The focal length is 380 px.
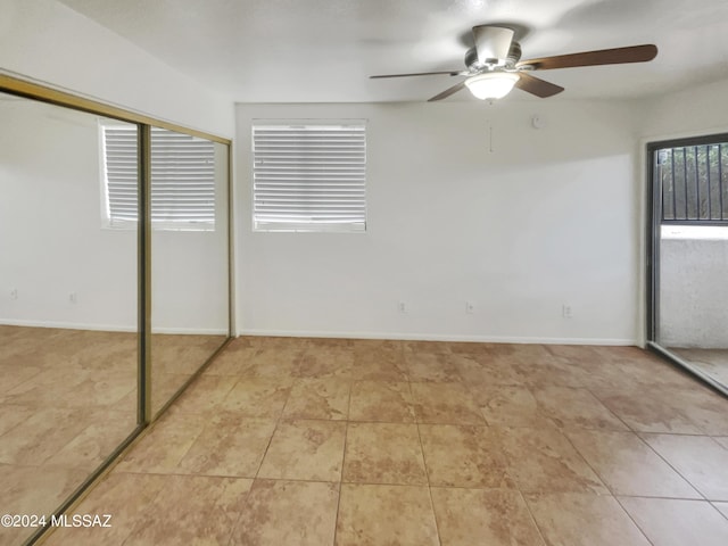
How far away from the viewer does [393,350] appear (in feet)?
12.6

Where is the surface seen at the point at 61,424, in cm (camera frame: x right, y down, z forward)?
(-161, 81, 202)

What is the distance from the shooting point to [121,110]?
7.07 feet

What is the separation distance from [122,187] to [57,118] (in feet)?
1.72

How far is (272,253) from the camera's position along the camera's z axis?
4.08 metres

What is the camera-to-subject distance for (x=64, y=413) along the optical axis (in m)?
2.04

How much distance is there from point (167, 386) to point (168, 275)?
0.83 meters

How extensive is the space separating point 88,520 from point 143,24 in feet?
8.32

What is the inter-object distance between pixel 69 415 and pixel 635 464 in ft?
10.5

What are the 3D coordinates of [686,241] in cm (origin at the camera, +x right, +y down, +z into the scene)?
(304, -29, 356)

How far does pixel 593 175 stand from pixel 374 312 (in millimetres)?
2622

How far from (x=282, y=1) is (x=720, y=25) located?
2.39 meters

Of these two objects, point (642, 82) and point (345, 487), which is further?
point (642, 82)

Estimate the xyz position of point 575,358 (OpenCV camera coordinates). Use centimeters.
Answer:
(204, 83, 365)

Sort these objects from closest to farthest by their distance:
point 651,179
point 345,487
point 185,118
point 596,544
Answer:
point 596,544
point 345,487
point 185,118
point 651,179

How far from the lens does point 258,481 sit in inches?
80.0

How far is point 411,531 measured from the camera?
1728mm

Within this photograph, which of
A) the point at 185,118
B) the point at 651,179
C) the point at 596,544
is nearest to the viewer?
the point at 596,544

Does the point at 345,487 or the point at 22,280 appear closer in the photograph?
the point at 22,280

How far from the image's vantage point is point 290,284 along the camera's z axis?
4.12 meters

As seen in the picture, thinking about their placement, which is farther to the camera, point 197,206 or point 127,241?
point 197,206

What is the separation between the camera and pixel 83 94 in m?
1.86

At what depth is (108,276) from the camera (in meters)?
2.29
